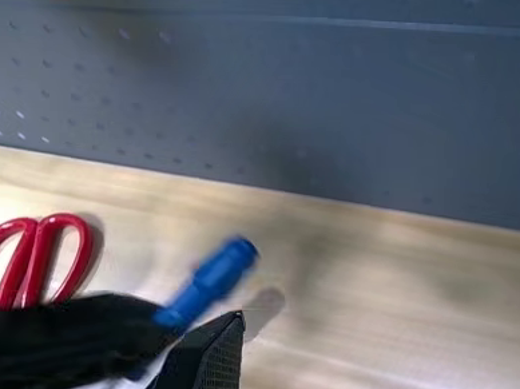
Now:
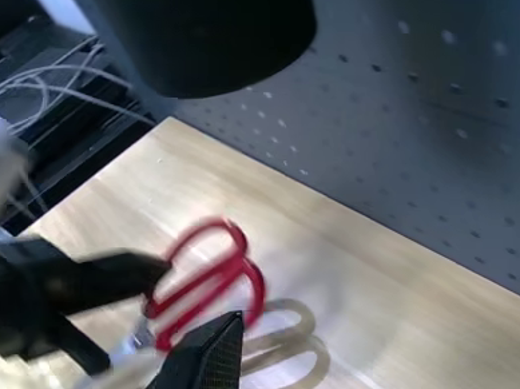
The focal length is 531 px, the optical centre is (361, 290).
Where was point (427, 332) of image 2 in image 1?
[183, 246]
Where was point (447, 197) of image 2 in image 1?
[150, 109]
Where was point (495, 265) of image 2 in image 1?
[224, 165]
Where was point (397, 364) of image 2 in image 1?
[163, 284]
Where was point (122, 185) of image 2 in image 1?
out of view
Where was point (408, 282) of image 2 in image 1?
[155, 209]
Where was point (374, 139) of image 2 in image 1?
[59, 69]
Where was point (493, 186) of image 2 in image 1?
[178, 81]
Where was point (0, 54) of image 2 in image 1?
out of view
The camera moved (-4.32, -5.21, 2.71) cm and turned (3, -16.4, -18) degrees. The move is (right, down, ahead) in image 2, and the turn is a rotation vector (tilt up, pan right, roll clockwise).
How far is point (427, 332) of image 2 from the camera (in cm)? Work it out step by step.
In image 1: (183, 246)
Lens distortion: small
With the camera's turn undone = (183, 246) rotated by (-3, 16.4, 18) degrees = (356, 248)
Shift in y = 248 − 332 = -84 px
Pixels from centre = 248 − 290 = -42 px
Depth = (focal length × move down − pixels from centre × move ahead) ÷ shift = (531 × (-5.21) − (-42) × 2.71) ÷ (-84) = (-2766.51 − (-113.82)) ÷ (-84) = -2652.69 ÷ (-84) = 31.6 cm
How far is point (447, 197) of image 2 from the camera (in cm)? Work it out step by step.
In image 1: (150, 109)
Lens distortion: small
With the camera's turn undone = (150, 109) rotated by (-3, 16.4, 18) degrees = (368, 118)
Shift in x = 368 − 447 = -79 px
Pixels from centre = 368 − 361 = 7 px
Depth = (focal length × move right − pixels from centre × move ahead) ÷ shift = (531 × (-4.32) − 7 × 2.71) ÷ (-79) = (-2293.92 − 18.97) ÷ (-79) = -2312.89 ÷ (-79) = 29.3 cm
